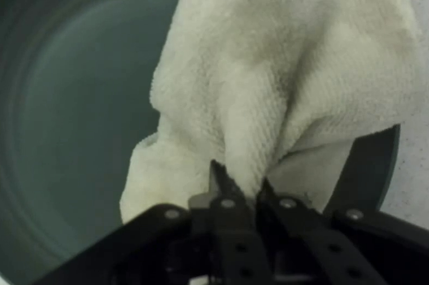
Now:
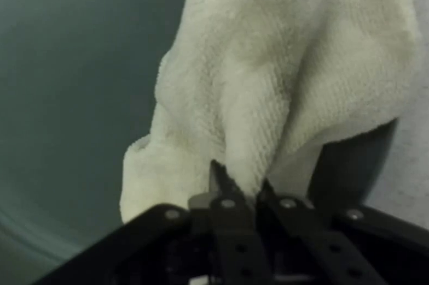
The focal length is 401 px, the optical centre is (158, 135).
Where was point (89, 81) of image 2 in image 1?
[146, 134]
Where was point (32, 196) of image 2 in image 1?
[83, 225]
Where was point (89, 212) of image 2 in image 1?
hidden
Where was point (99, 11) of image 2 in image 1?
hidden
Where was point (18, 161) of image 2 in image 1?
[75, 194]
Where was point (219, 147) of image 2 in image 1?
moved
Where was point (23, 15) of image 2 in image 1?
[99, 75]
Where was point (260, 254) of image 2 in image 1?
on the gripper
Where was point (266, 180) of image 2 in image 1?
on the gripper
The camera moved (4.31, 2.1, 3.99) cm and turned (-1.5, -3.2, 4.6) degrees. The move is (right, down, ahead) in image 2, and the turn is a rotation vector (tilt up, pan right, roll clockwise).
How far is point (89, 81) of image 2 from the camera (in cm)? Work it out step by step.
In image 1: (146, 134)
Lens distortion: small
Without the rotation = (146, 134) rotated by (1.5, 3.2, -4.6) degrees = (168, 124)
Shift in x = 168 − 89 = 79 px
Pixels from centre = 168 − 158 = 10 px
Depth = (focal length × move right − pixels from centre × move ahead) ÷ shift = (401 × 4.31 − 10 × 3.99) ÷ 79 = (1728.31 − 39.9) ÷ 79 = 1688.41 ÷ 79 = 21.4 cm
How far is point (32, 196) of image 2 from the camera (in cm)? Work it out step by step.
In image 1: (83, 225)
Lens distortion: small
Without the rotation = (83, 225) rotated by (1.5, 3.2, -4.6) degrees = (113, 218)
Shift in x = 113 − 32 = 81 px
Pixels from centre = 113 − 158 = -45 px
Depth = (focal length × move right − pixels from centre × move ahead) ÷ shift = (401 × 4.31 − (-45) × 3.99) ÷ 81 = (1728.31 − (-179.55)) ÷ 81 = 1907.86 ÷ 81 = 23.6 cm
